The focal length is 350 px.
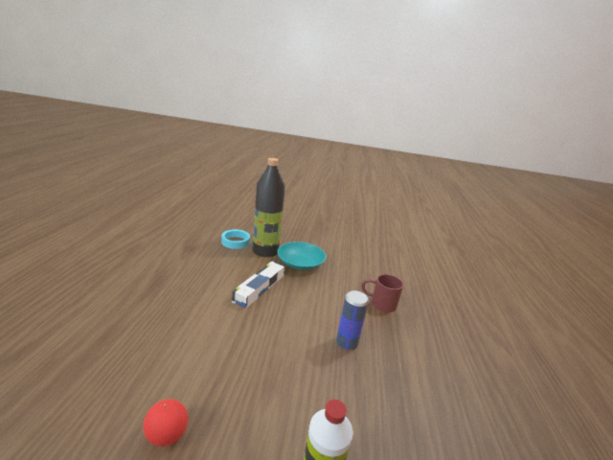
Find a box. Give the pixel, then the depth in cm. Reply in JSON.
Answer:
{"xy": [257, 285], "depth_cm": 91.6}

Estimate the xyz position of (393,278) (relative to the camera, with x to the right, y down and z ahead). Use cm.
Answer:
(24.3, 13.5, 96.8)

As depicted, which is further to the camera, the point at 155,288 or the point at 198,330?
the point at 155,288

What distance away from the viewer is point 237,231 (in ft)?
3.968

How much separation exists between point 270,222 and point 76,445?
68.4 cm

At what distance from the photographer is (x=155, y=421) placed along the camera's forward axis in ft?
1.748

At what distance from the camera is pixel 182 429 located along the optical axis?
1.798 feet

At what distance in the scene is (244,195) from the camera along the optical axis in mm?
1591

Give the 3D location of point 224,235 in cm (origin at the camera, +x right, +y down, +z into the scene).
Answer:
(-27.7, 1.8, 116.9)

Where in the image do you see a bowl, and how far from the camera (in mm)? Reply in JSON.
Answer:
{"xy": [301, 255], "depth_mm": 1150}

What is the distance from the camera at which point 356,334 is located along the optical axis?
773 millimetres

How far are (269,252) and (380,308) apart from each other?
0.391 m

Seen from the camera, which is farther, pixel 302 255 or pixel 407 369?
pixel 302 255

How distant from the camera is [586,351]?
0.896 metres

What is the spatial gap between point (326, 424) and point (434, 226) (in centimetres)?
120.5

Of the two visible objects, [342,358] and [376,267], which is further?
[376,267]

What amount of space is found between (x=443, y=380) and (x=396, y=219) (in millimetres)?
885

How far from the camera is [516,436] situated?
2.131 ft

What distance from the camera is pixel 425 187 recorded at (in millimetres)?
2067

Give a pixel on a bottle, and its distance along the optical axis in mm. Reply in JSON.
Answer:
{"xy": [268, 211], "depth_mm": 1049}

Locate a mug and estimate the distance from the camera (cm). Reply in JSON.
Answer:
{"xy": [383, 294], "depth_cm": 92.0}
